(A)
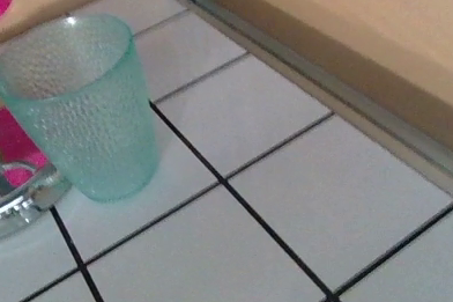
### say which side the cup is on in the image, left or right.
left

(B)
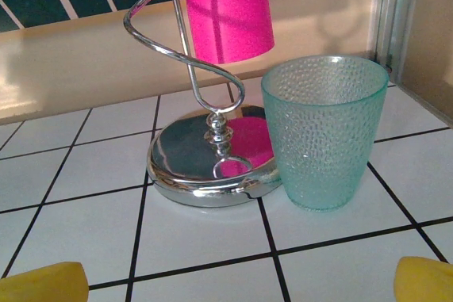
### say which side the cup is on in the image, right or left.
right

